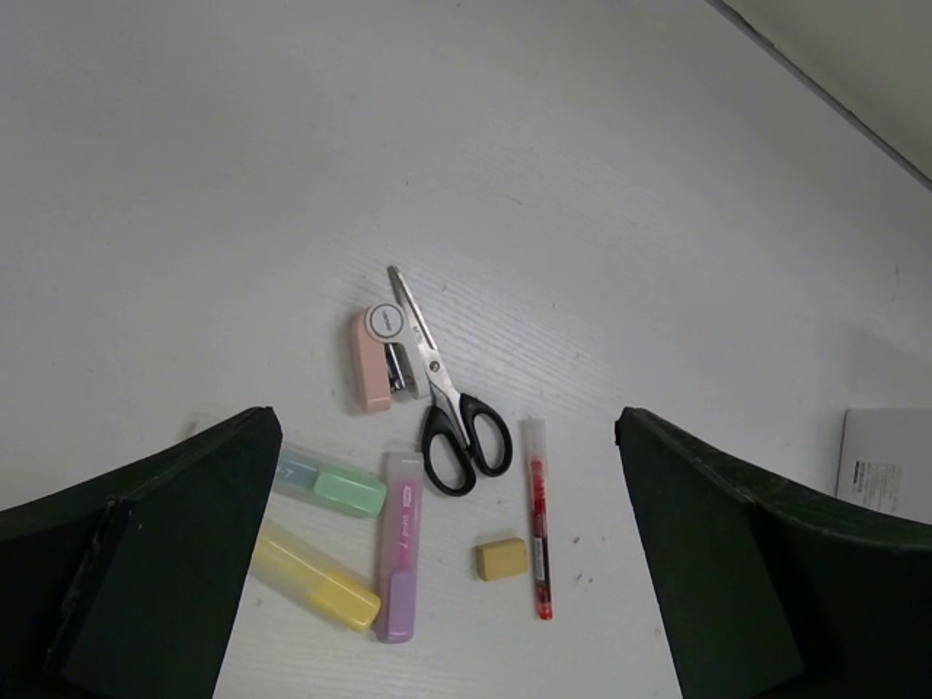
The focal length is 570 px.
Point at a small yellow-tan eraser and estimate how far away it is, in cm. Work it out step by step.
Pixel: (503, 559)
Edges: (477, 565), (526, 554)
Span in the image = √((526 − 477)² + (565 − 554)²) = 50 px
Real span ≈ 3.4 cm
Distance = focal length × real span / span in the image = 570 × 3.4 / 50 = 38.8 cm
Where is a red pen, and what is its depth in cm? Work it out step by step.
Pixel: (535, 436)
Edges: (532, 418), (548, 620)
Span in the image = √((548 − 532)² + (620 − 418)²) = 203 px
Real span ≈ 14.1 cm
Distance = focal length × real span / span in the image = 570 × 14.1 / 203 = 39.6 cm
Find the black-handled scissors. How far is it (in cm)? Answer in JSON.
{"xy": [455, 411], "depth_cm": 38.2}
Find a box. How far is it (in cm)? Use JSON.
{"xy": [884, 472], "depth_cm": 50.4}
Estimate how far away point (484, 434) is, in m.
0.39
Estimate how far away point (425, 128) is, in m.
0.39
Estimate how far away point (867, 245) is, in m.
0.58
